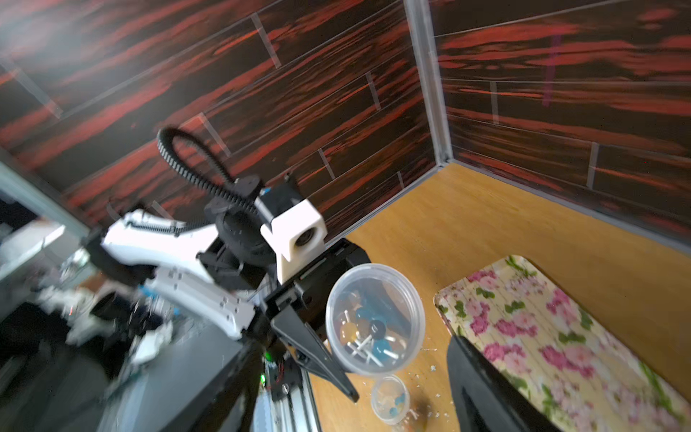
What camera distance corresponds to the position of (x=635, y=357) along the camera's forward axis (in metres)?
0.352

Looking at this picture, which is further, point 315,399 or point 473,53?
point 473,53

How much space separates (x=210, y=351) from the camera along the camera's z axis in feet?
2.278

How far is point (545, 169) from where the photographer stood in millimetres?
601

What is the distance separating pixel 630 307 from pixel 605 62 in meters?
0.385

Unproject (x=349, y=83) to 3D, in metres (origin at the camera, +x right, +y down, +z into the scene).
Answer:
(-0.002, -0.357, 0.708)

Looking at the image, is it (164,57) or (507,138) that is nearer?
(164,57)

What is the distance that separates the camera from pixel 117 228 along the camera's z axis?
370 millimetres

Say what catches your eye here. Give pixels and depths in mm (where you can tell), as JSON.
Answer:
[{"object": "candies", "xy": [365, 331]}, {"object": "flowered tray", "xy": [554, 336], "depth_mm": 410}]

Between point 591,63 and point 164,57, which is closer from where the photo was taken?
point 591,63

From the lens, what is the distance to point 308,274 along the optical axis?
0.221m

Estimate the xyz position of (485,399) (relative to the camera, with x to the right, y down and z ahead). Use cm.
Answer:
(4.1, 5.3, 7.4)

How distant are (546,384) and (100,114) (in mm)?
974

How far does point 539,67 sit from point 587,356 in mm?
505

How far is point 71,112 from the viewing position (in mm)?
510

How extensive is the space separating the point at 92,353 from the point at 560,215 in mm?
1843

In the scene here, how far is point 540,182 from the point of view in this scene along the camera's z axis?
0.633m

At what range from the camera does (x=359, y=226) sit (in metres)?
0.832
